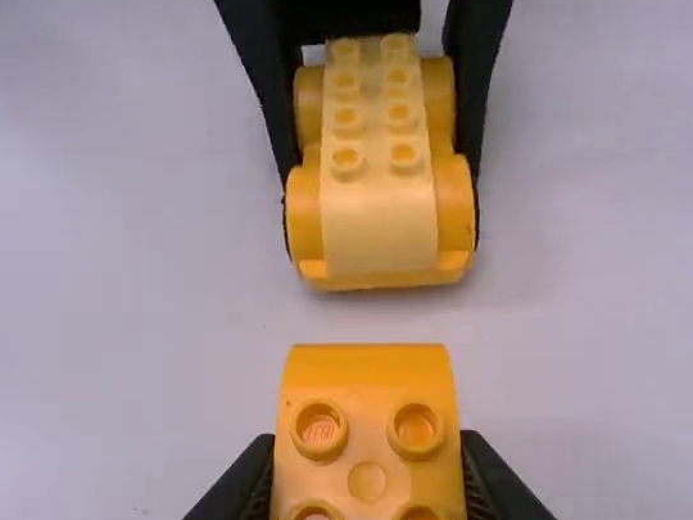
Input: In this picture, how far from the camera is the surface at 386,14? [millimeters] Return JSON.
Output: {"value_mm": 197}
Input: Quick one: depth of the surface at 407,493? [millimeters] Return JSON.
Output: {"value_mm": 82}
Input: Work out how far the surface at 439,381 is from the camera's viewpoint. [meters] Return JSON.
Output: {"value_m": 0.093}
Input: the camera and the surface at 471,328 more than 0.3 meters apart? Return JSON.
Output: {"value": false}
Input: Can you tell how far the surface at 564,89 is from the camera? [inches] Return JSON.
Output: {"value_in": 8.4}
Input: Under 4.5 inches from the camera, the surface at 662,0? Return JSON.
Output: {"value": false}
